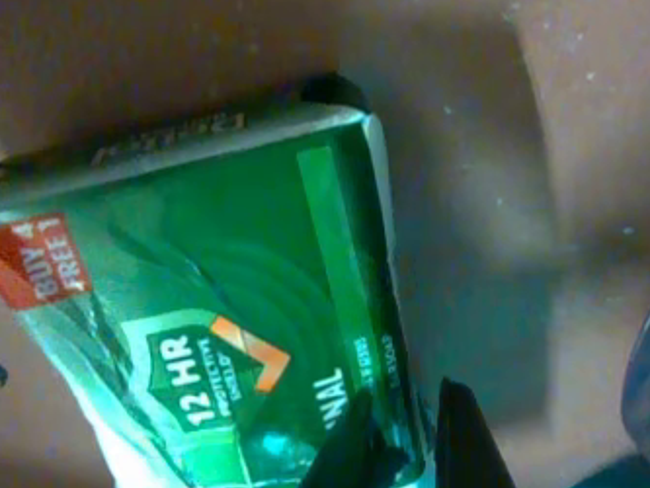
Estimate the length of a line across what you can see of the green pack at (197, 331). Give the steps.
Physical size ≈ 5.2 cm
Opposite edges: (45, 353), (397, 303)
Size in the image = sqrt((397 - 45)^2 + (353 - 303)^2) = 356 px
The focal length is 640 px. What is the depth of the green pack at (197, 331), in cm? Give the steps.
Depth = focal length * physical size / size in the image = 640 * 5.2 / 356 = 9.3 cm
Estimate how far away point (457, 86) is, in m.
0.105
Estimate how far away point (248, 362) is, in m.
0.092
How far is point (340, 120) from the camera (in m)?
0.084
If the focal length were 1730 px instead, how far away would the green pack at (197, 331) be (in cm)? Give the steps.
Depth = focal length * physical size / size in the image = 1730 * 5.2 / 356 = 25.3 cm
